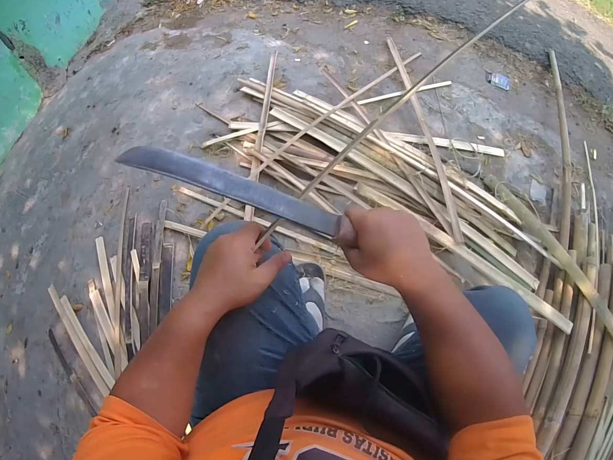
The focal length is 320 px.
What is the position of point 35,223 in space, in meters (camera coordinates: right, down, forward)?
(-1.009, -0.042, 0.892)

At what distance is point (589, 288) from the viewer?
2.133 ft

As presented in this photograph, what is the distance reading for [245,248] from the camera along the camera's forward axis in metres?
0.379

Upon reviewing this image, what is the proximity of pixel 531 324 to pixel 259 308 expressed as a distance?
1.302 ft

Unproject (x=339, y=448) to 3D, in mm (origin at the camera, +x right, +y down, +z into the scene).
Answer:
(36, 223, 276)

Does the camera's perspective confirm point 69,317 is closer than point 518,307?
No

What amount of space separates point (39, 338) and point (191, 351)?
2.830ft

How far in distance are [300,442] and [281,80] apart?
114.3 cm

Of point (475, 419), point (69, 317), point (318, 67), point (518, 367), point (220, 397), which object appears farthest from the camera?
point (318, 67)

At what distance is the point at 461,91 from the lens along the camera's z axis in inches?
41.69

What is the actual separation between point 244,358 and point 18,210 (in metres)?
1.211

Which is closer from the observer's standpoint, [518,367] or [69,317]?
[518,367]

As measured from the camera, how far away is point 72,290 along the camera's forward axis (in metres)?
0.795

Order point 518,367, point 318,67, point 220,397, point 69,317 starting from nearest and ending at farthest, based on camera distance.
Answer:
1. point 518,367
2. point 220,397
3. point 69,317
4. point 318,67

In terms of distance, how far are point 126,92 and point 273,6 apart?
82.0 cm

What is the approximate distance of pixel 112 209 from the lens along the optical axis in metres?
0.916

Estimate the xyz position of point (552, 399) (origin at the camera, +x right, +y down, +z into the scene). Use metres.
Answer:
(0.699, 0.458, 0.615)

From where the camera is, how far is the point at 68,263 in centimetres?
82.4

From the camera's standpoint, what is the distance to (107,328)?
2.461ft

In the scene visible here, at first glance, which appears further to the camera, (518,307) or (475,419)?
(518,307)

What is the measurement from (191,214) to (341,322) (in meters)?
0.521

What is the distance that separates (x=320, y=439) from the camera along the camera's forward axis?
282 millimetres

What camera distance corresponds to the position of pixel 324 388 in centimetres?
29.0
